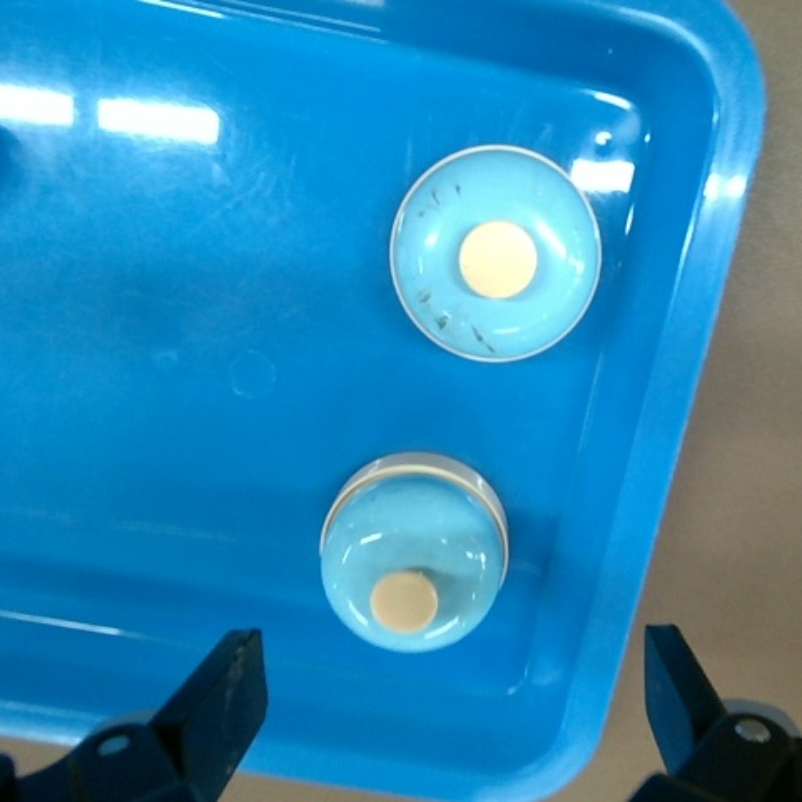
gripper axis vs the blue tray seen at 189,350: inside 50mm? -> No.
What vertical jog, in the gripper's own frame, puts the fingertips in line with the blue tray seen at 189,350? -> Up: 7.1cm.
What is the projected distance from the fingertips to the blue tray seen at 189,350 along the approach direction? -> 5.9cm.
